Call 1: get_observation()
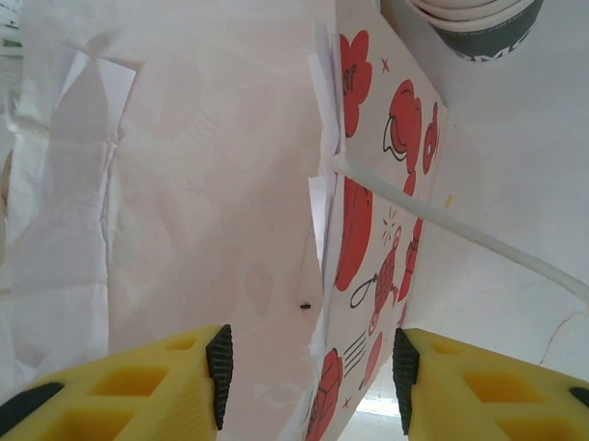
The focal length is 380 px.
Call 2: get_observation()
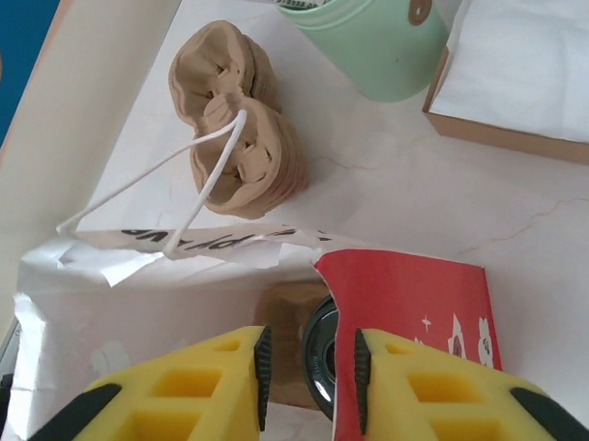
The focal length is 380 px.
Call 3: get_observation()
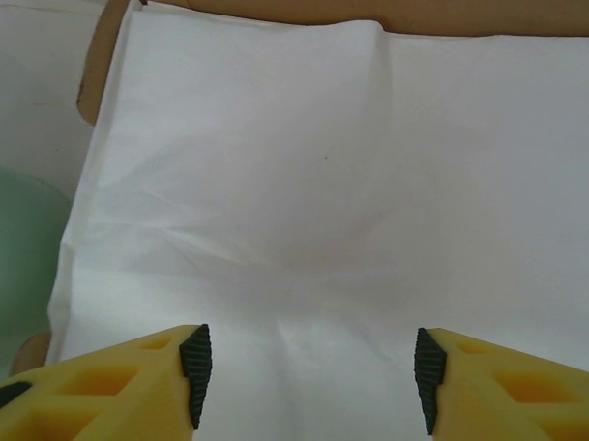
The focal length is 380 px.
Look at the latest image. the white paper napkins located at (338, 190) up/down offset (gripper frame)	Up 0.015 m
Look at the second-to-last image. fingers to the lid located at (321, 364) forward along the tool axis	0.102 m
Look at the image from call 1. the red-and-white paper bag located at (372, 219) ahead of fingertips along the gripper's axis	0.074 m
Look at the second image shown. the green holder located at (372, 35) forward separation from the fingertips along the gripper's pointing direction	0.255 m
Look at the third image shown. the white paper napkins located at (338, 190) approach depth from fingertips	0.060 m
